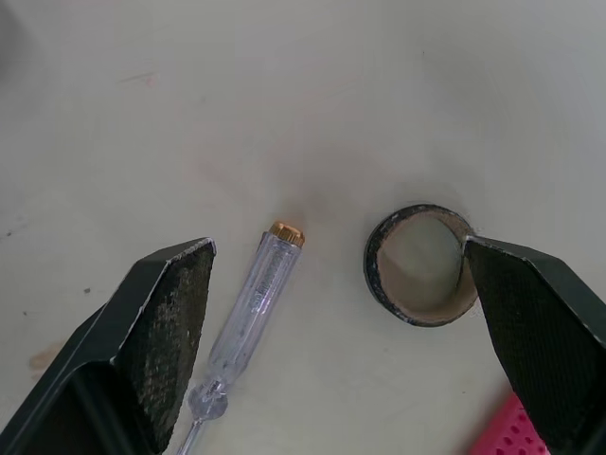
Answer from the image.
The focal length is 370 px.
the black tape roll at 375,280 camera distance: 12.6 cm
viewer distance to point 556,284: 6.6 cm
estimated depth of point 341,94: 13.0 cm
